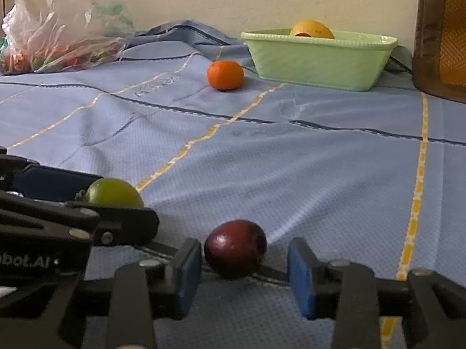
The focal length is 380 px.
Taking error as where the robot ended minus where it should be, in image x increasing rightward: if it should be at the dark red fruit located at (235, 248) but ended at the green fruit located at (114, 194), is the error positive or negative?
Answer: Negative
If a tape measure were stretched from the orange located at (226, 75) to the green fruit located at (114, 194), which way would it unroll in the image, right or left?
Answer: Left
